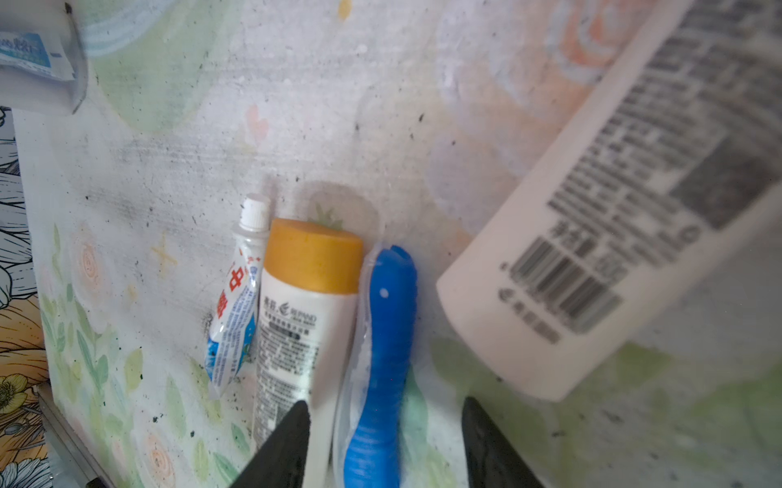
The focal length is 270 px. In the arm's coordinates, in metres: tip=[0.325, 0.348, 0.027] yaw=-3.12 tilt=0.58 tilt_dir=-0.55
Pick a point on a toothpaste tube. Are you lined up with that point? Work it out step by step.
Toothpaste tube: pixel (232, 329)
Going straight down, the gripper lands at: (391, 402)
Offset right in the picture ≈ -0.087 m
Offset up in the picture ≈ 0.009 m
Picture right, in the arm's axes = (cos(yaw), sin(yaw)) = (cos(-3.12), sin(-3.12)) = (-1.000, -0.022)
Picture up, in the arm's axes = (-sin(yaw), cos(yaw)) = (0.022, -1.000)
Move = offset right * picture right + offset up * picture up = -0.087 * (-1.000, -0.022) + 0.009 * (0.022, -1.000) = (0.087, -0.007) m
Goal = tip + move = (0.325, 0.348) + (0.087, -0.007) = (0.412, 0.341) m
Length of the move = sqrt(0.087^2 + (-0.007)^2) = 0.087 m
Lined up (within 0.02 m)? 0.087 >= 0.02, so no
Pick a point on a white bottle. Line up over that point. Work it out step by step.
White bottle: pixel (313, 260)
Going straight down, the gripper lands at: (391, 402)
Offset right in the picture ≈ -0.028 m
Offset up in the picture ≈ 0.048 m
Picture right, in the arm's axes = (cos(yaw), sin(yaw)) = (cos(-3.12), sin(-3.12)) = (-1.000, -0.022)
Picture up, in the arm's axes = (-sin(yaw), cos(yaw)) = (0.022, -1.000)
Move = offset right * picture right + offset up * picture up = -0.028 * (-1.000, -0.022) + 0.048 * (0.022, -1.000) = (0.029, -0.047) m
Goal = tip + move = (0.325, 0.348) + (0.029, -0.047) = (0.354, 0.301) m
Length of the move = sqrt(0.029^2 + (-0.047)^2) = 0.055 m
Lined up before the move (within 0.02 m)? 0.055 >= 0.02, so no
